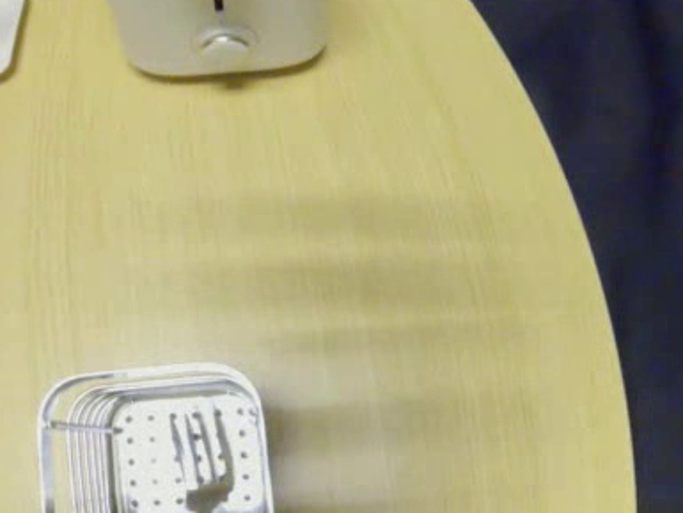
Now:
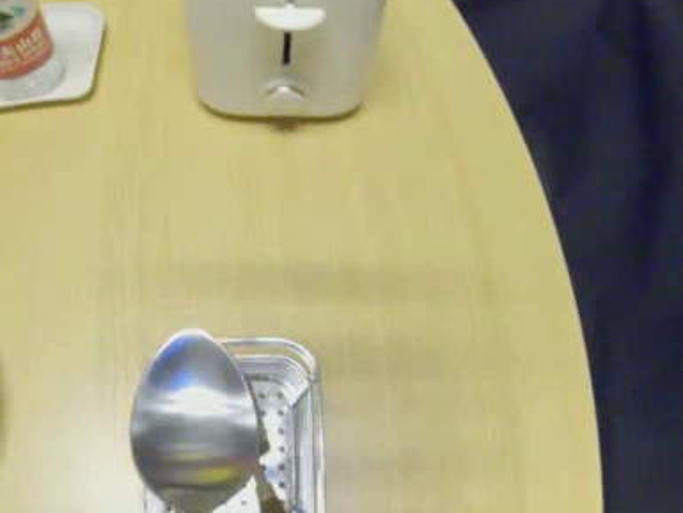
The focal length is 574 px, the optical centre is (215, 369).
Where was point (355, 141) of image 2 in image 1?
[318, 93]
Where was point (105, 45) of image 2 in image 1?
[26, 17]
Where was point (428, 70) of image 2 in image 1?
[398, 10]
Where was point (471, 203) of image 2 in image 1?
[461, 158]
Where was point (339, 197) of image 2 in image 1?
[302, 161]
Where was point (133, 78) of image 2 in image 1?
[59, 50]
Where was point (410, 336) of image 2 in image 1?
[398, 325]
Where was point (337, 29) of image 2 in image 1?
out of view
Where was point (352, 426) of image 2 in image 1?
[332, 441]
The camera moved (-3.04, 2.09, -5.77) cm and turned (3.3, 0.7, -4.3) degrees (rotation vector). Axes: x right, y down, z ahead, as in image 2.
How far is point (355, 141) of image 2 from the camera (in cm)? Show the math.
In image 1: (318, 93)
Lens distortion: too large to triangulate
Depth ≈ 38.4 cm
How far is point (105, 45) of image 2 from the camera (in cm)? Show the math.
In image 1: (26, 17)
Lens distortion: too large to triangulate
Depth ≈ 41.7 cm
